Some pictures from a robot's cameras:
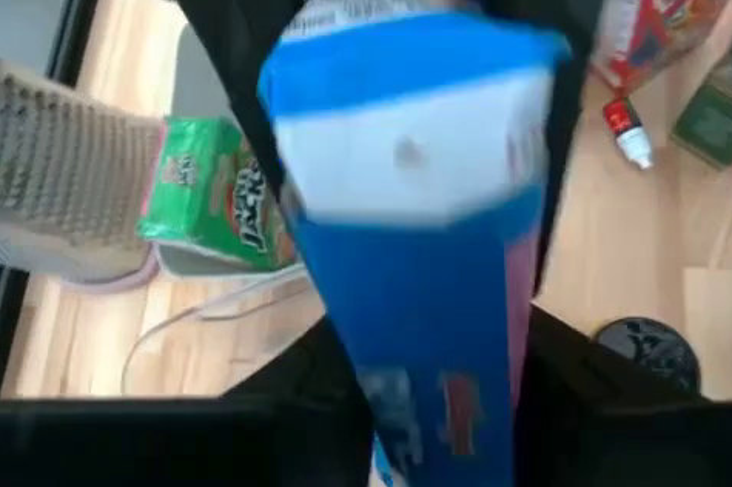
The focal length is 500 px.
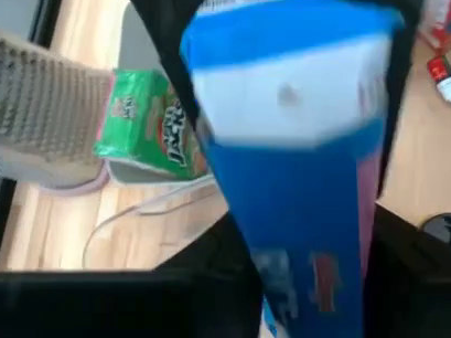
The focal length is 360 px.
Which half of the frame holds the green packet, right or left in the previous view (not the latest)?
left

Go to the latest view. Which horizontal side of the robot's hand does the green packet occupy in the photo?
left

